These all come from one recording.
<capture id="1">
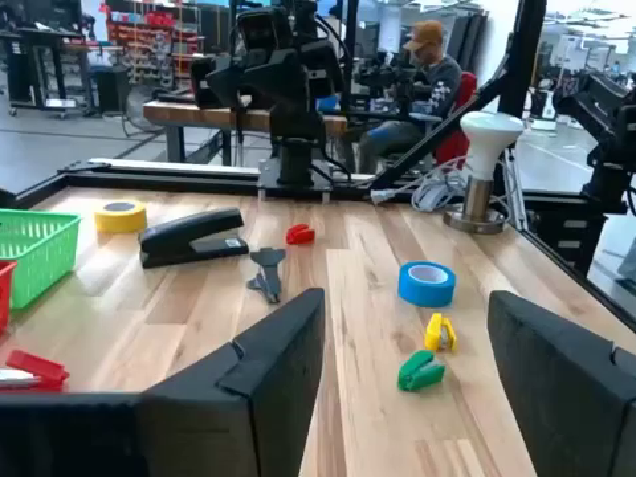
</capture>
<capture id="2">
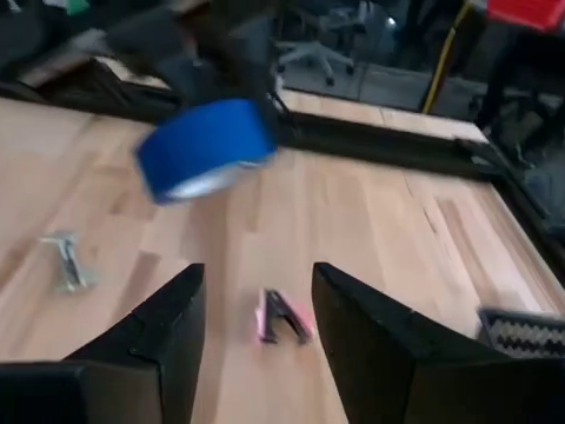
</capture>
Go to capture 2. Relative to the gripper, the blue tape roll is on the left.
